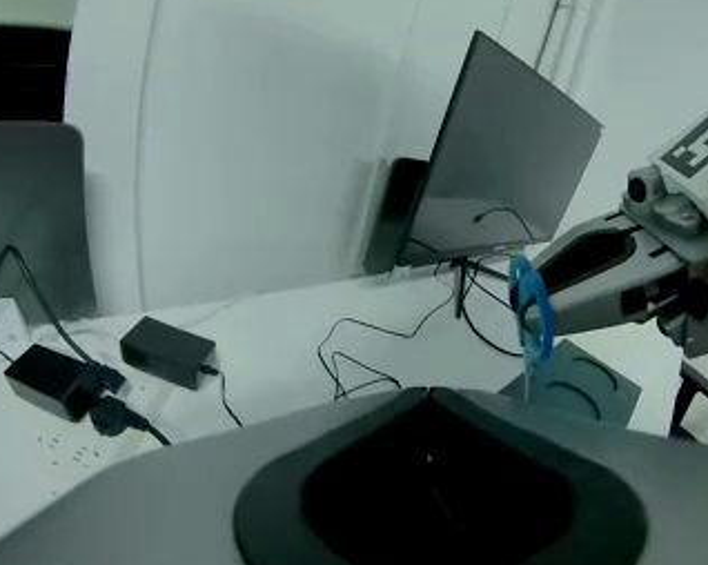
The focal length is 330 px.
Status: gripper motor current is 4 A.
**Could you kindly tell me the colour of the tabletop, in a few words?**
It is white.

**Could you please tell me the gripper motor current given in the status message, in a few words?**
It is 4 A.

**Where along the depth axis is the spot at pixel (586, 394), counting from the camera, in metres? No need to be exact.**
0.39 m.

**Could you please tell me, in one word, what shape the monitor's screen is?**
Rectangular

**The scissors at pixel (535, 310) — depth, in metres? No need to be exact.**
0.19 m.

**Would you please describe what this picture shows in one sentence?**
A robot gripper on the right holds a blue-handled tool over a white table with a monitor, black power adapters and loose cables.

